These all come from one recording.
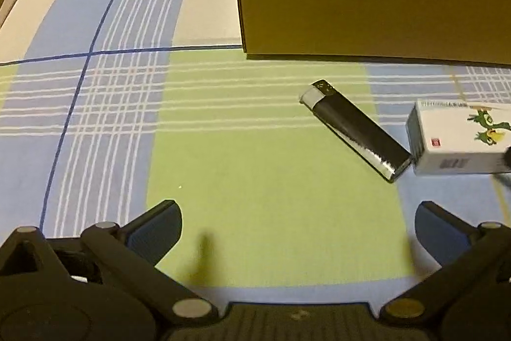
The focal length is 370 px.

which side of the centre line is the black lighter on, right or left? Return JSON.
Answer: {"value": "right"}
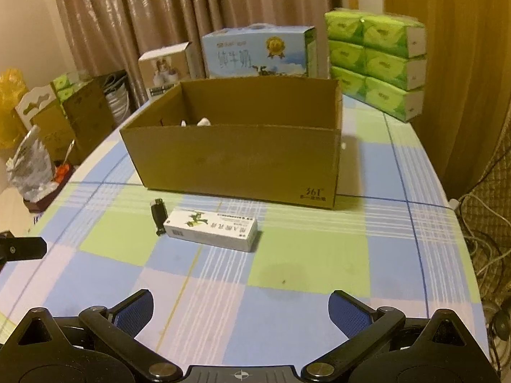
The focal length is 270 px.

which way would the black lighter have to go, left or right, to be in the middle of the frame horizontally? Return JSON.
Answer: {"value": "right"}
